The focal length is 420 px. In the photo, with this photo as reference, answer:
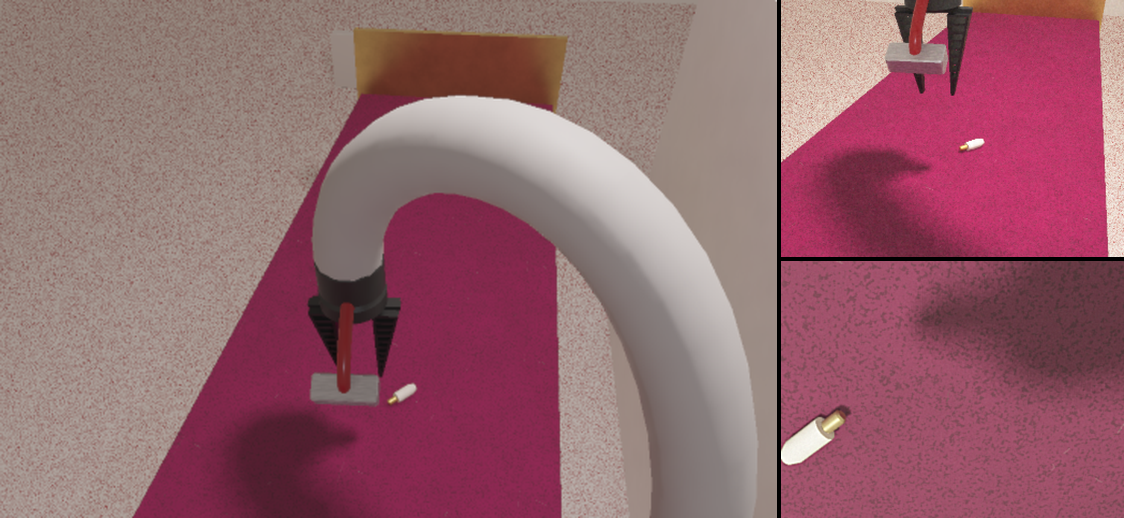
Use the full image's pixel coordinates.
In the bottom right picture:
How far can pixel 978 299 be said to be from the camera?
0.22 meters

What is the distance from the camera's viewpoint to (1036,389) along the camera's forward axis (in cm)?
24.9

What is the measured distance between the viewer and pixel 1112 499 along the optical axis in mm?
302

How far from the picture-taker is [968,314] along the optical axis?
0.720 feet

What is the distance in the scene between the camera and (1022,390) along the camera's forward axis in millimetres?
248

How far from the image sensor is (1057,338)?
9.19 inches

